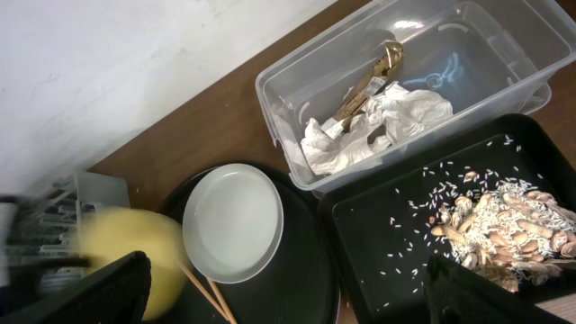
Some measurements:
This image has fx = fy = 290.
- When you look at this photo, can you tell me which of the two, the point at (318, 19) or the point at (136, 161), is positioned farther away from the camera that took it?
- The point at (136, 161).
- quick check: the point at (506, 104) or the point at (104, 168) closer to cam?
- The point at (506, 104).
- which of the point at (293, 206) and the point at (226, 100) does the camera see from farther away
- The point at (226, 100).
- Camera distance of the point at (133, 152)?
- 62.5 centimetres.
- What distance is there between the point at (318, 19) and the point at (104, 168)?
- 55.1 centimetres.
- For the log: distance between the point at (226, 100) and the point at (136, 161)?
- 23.9 centimetres.
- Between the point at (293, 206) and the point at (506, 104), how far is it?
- 29.5 centimetres.
